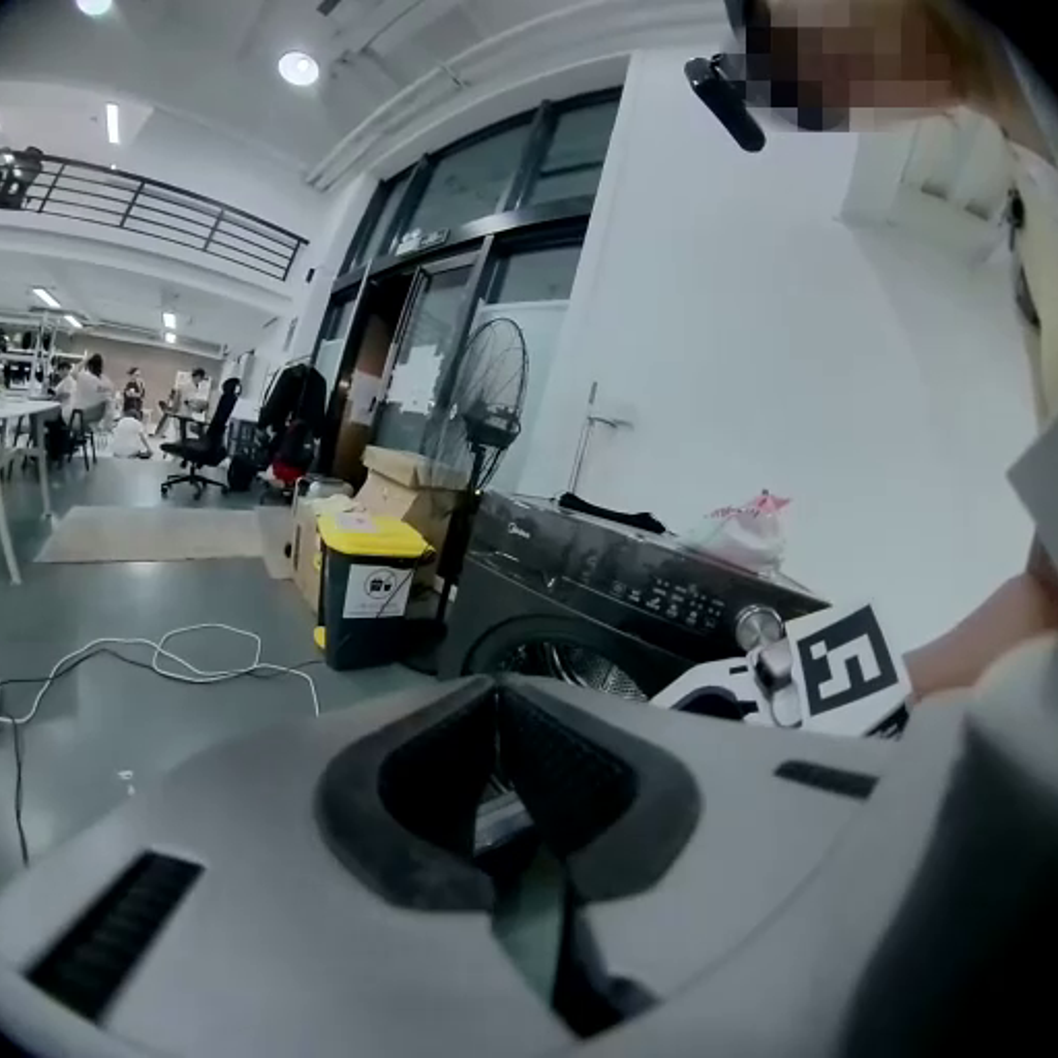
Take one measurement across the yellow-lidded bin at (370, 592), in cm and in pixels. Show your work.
Actual size ≈ 30.8 cm
Edges: (321, 589), (408, 589)
Size in the image = 408 - 321 = 87 px
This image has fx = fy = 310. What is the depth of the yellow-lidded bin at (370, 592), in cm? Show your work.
Distance from the camera = focal length × actual size / size in the image = 310 × 30.8 / 87 = 109.7 cm
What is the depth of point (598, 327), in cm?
116.6
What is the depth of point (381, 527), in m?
1.14
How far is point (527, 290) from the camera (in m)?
1.83
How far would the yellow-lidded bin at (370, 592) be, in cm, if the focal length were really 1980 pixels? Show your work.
Distance from the camera = focal length × actual size / size in the image = 1980 × 30.8 / 87 = 701.0 cm
